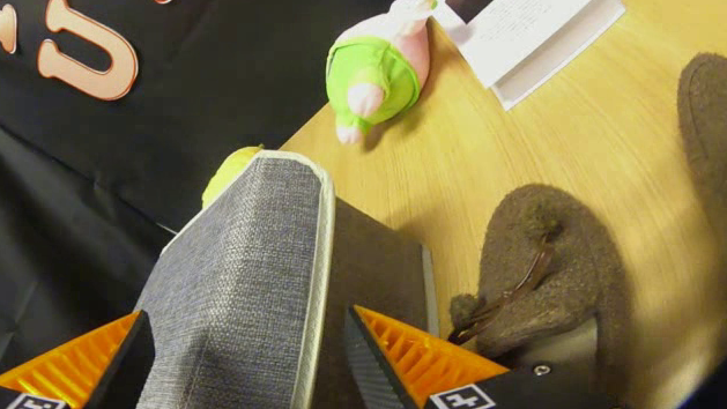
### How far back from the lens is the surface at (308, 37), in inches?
25.9 in.

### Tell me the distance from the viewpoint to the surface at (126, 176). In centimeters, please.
96.4 cm.

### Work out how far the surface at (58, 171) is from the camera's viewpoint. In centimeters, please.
85.2 cm.

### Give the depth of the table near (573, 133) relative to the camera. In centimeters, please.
25.0 cm.

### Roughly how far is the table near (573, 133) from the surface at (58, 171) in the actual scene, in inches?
47.8 in.

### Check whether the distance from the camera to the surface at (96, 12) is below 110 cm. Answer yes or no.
Yes.

